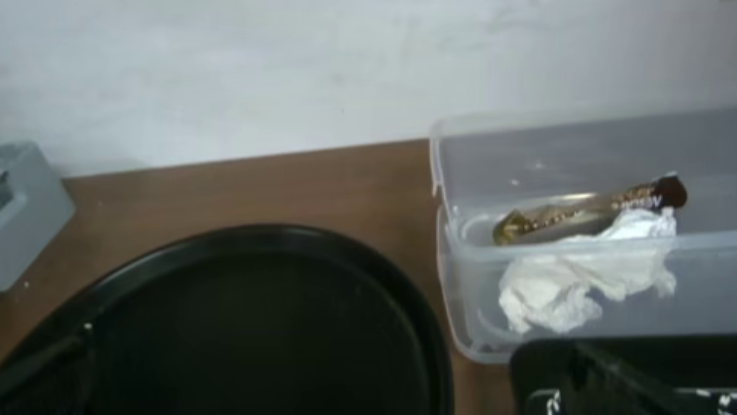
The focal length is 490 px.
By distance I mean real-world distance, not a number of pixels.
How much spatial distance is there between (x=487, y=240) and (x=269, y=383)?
22.7 centimetres

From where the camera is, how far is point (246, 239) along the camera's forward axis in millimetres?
491

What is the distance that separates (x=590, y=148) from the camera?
0.479m

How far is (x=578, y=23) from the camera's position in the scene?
553mm

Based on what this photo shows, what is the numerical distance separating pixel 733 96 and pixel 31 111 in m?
0.818

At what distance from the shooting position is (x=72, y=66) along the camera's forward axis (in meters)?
0.601

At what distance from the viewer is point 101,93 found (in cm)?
62.3

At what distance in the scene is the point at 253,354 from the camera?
388 millimetres

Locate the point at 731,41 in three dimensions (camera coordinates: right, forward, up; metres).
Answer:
(0.392, 0.558, 0.180)

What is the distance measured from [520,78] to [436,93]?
0.320 ft

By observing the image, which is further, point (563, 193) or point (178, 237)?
point (178, 237)

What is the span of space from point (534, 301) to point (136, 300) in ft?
1.157

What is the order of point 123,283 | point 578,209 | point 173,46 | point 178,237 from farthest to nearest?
point 173,46
point 178,237
point 123,283
point 578,209

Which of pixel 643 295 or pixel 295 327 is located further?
pixel 295 327

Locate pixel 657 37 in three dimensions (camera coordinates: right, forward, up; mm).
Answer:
(315, 558, 187)

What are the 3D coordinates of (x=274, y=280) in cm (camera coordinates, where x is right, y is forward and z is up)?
(-8.7, 45.2, -6.7)

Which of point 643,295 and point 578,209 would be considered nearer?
point 643,295

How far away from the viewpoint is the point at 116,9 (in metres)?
0.558

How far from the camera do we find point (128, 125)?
64.9cm

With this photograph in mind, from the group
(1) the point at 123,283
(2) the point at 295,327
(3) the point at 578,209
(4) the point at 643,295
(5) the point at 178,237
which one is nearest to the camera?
(4) the point at 643,295

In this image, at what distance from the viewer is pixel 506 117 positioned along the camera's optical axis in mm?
449

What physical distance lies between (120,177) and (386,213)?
1.350ft
